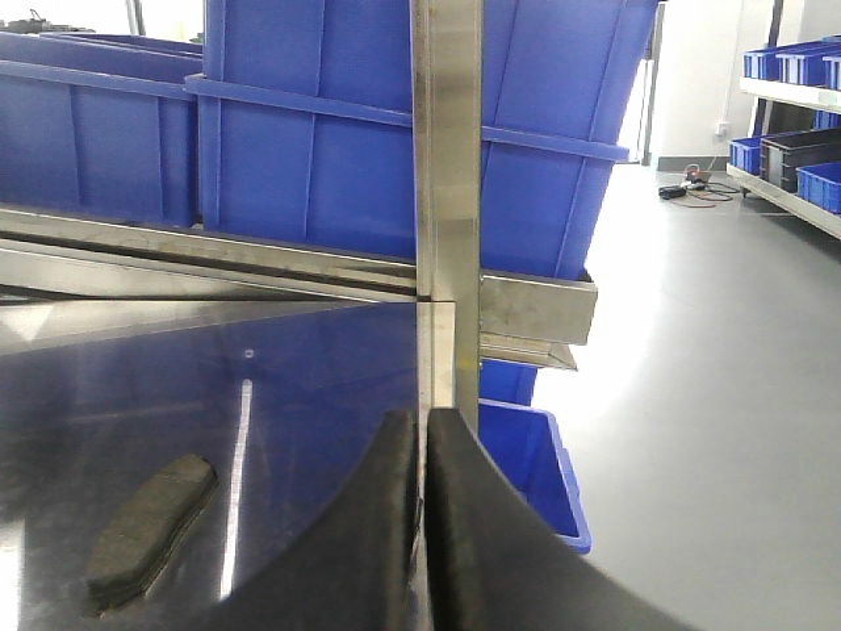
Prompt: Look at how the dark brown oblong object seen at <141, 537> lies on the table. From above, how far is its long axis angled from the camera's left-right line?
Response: 81°

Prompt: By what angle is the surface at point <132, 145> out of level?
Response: 86°

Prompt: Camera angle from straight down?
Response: 67°

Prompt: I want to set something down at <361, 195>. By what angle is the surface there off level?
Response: 88°

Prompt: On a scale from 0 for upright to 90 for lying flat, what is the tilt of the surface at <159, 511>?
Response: 88°

